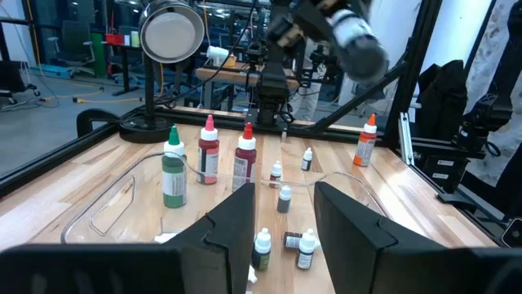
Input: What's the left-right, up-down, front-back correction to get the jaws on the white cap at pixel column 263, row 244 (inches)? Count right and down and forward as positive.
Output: (-0.4, +5.7, +5.7)
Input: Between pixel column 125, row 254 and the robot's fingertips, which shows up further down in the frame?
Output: pixel column 125, row 254
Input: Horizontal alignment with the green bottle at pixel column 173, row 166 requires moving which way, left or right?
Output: left
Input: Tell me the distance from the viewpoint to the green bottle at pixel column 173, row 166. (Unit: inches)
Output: 14.5
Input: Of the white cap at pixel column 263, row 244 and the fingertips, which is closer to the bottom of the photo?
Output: the white cap at pixel column 263, row 244
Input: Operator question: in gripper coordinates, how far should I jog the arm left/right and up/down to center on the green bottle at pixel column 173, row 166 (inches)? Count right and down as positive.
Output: (-5.4, +3.6)
